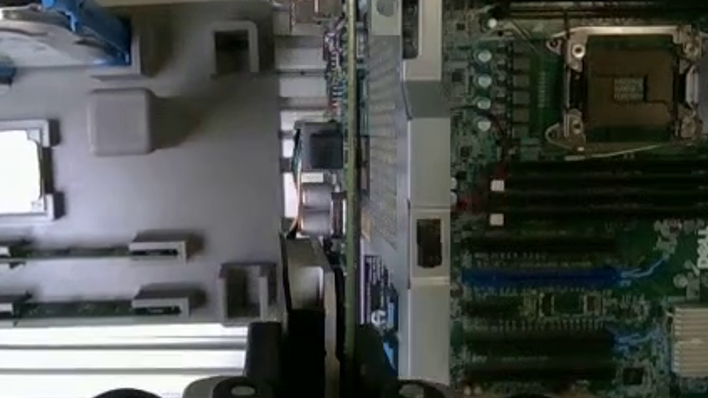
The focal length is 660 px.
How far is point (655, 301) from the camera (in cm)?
40.9
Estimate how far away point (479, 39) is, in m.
0.402
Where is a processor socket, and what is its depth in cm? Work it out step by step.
Location: (636, 79)
Edges: (563, 88), (703, 88)
Apparent span = 703 - 563 = 140 px
Real span ≈ 8.4 cm
Distance from the camera = focal length × real span / apparent span = 660 × 8.4 / 140 = 39.6 cm
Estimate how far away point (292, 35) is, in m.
0.426
